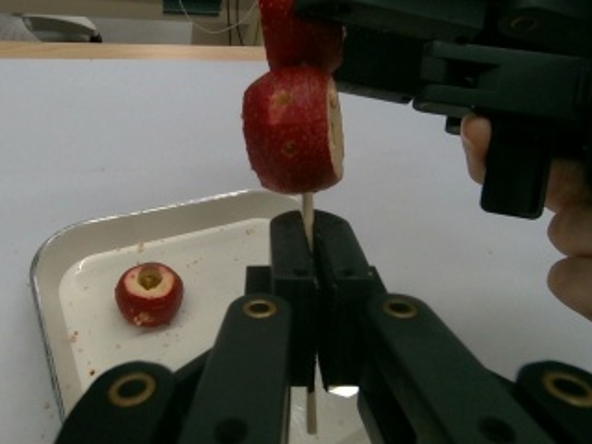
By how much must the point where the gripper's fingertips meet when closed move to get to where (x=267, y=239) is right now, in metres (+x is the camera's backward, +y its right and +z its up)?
(-0.124, -0.018, -0.003)

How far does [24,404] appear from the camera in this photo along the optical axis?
5.56 inches

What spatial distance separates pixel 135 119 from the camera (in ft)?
1.00

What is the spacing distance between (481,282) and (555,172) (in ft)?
0.49

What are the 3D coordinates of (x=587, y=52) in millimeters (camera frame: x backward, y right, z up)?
(-100, 68, 40)

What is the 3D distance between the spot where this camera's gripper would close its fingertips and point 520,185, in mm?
71

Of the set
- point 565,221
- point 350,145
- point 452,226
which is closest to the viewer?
point 565,221

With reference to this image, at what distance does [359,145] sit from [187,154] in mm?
157

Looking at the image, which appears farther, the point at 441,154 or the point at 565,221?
the point at 441,154

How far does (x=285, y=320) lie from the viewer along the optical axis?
0.219 feet

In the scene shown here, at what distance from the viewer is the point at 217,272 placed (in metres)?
0.21

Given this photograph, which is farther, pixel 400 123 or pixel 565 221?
pixel 400 123

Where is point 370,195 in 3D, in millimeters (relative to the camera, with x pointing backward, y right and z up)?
(-310, 56, 20)

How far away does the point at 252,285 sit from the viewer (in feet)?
0.28

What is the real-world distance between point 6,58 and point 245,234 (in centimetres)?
28.0

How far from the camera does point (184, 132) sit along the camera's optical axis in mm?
307

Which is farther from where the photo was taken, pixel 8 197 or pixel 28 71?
pixel 28 71

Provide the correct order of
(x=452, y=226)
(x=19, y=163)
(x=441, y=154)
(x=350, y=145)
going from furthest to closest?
(x=441, y=154)
(x=350, y=145)
(x=452, y=226)
(x=19, y=163)

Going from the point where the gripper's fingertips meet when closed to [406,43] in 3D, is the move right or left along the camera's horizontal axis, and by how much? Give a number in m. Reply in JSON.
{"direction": "right", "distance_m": 0.033}

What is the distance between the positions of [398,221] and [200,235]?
0.14 m

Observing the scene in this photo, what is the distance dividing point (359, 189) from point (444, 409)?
267mm

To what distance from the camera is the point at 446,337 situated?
0.208ft

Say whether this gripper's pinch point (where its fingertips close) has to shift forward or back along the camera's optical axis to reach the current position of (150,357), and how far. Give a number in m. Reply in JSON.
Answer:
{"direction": "forward", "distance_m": 0.051}

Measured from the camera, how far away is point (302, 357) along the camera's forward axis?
7.8cm

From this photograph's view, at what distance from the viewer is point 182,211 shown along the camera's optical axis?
0.715ft

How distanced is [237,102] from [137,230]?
20.0cm

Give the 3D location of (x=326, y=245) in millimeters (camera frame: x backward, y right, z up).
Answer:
(-88, 6, -5)
